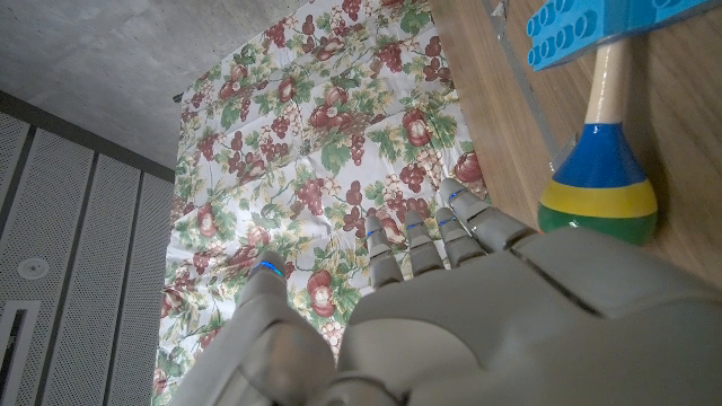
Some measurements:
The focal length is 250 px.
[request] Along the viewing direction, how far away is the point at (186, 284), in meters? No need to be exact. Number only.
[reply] 0.67
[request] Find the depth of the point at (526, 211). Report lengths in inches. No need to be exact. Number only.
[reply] 13
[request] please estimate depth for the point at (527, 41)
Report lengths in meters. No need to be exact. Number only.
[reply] 0.24
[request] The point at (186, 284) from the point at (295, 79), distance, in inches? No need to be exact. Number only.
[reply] 24
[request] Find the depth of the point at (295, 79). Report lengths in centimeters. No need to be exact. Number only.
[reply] 76
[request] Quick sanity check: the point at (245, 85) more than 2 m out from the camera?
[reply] nope
